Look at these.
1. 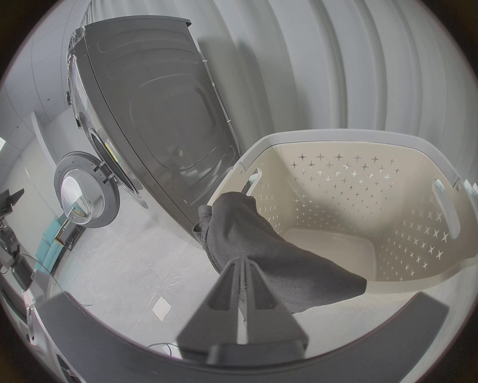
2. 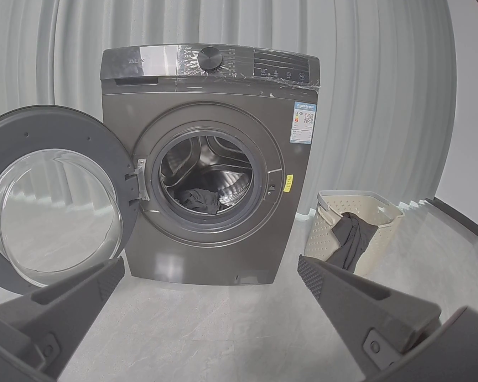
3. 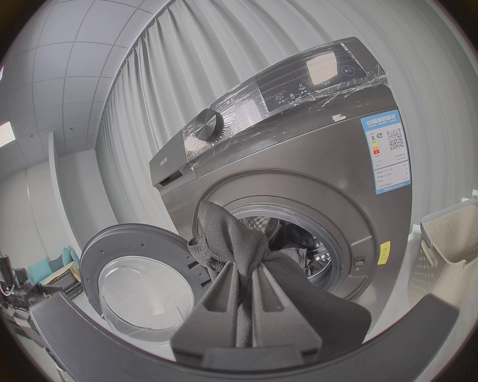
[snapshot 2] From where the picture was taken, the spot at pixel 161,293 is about 660 mm away.
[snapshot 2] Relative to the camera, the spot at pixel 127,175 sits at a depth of 431 mm.
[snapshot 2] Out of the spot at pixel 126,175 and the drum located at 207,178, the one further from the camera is the drum located at 207,178.
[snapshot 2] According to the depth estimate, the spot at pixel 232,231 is 614 mm from the camera.
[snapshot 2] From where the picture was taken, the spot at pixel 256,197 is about 572 mm away.
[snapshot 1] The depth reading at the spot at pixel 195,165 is 375 mm.
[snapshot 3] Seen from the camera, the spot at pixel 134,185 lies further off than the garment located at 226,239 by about 1441 mm.
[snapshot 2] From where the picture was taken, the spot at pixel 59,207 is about 289 mm away.
